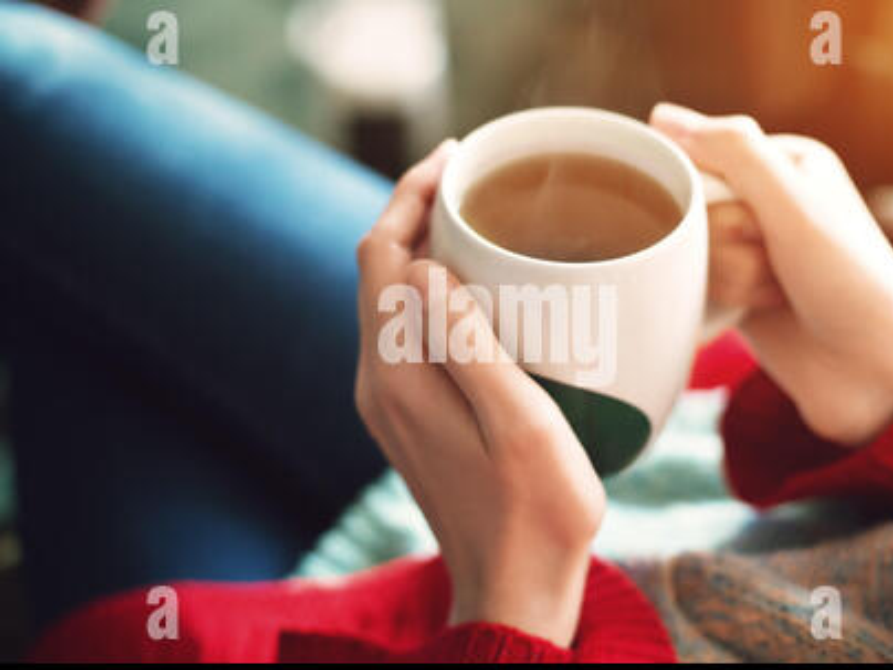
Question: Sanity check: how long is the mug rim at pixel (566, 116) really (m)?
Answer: 0.08 m.

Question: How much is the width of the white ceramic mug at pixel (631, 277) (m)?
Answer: 0.09 m.

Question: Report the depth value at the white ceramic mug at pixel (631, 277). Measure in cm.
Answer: 45 cm.

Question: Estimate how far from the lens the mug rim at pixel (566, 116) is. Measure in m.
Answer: 0.49 m.

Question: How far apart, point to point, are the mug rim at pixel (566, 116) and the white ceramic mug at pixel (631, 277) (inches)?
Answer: 3 in.

